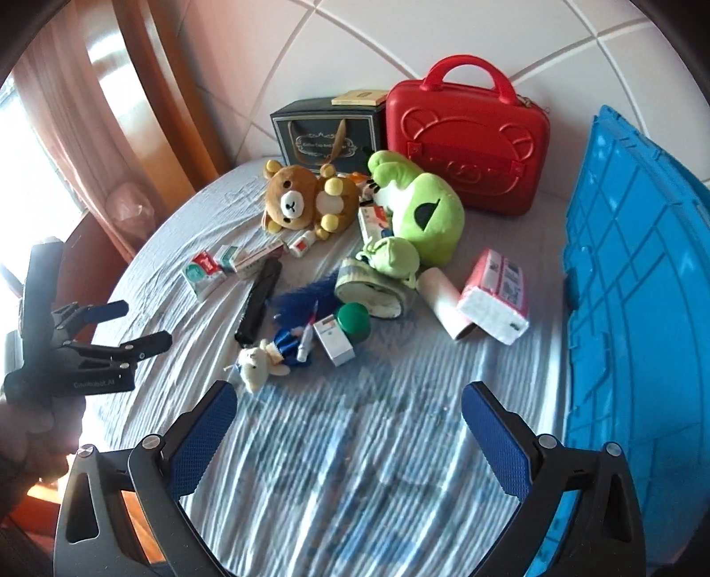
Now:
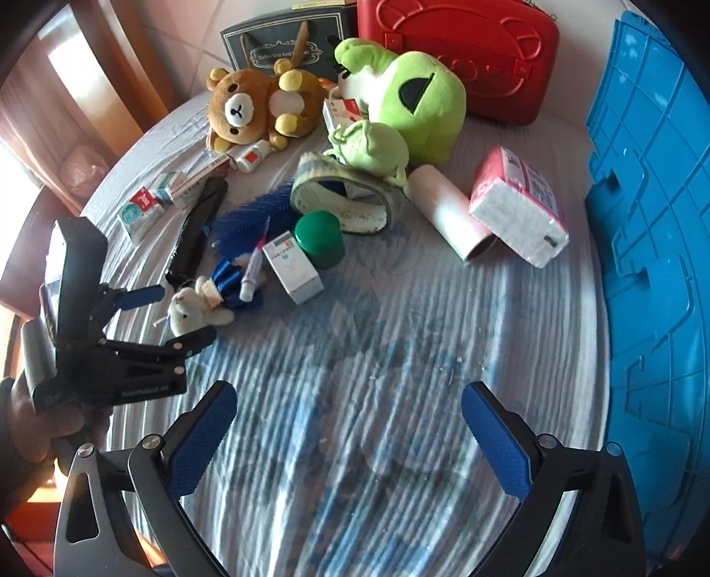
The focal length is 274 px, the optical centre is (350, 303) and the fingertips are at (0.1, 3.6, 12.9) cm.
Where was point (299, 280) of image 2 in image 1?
[339, 350]
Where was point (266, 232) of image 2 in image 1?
[315, 313]
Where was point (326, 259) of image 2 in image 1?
[358, 337]
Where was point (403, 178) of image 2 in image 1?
[413, 281]
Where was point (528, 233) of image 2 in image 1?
[498, 322]
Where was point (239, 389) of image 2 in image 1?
[289, 421]
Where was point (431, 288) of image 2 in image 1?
[429, 359]
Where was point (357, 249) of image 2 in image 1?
[379, 329]
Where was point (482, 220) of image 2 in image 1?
[465, 313]
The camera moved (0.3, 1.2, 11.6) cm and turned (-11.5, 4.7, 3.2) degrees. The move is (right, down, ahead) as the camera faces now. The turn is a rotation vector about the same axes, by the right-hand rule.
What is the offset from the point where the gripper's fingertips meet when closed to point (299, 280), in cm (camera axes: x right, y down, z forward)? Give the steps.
In image 1: (339, 350)
Lens distortion: small
With the camera's turn undone = (339, 350) rotated by (11.5, -4.7, -3.2) degrees = (318, 296)
Parallax in x = 318 - 299 = 19 px
Pixels from centre = 318 - 350 = -32 px
Depth = (focal length × move right - pixels from centre × move ahead) / parallax = (274 × 0.3 - (-32) × 11.6) / 19 = (82.2 - (-371.2)) / 19 = 453.4 / 19 = 23.9 cm
Right of the camera = (x - centre x) × depth / focal length = (299 - 350) × 23.9 / 274 = -4.4 cm
Down from the camera = (y - centre y) × depth / focal length = (280 - 303) × 23.9 / 274 = -2.0 cm
Offset = (right, down, depth) - fingertips = (-4.4, -2.0, 23.9) - (0.1, 3.6, 12.9) = (-4.5, -5.6, 11.0) cm
Would the fingertips close on that exact spot? no
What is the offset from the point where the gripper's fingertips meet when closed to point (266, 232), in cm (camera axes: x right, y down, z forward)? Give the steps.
In image 1: (315, 313)
Lens distortion: too large to triangulate
Estimated depth ≈ 26.5 cm
Right of the camera ≈ -8.6 cm
Down from the camera ≈ -7.2 cm
Offset = (right, down, depth) - fingertips = (-8.6, -7.2, 26.5) - (0.1, 3.6, 12.9) = (-8.7, -10.8, 13.6) cm
Would the fingertips close on that exact spot? no
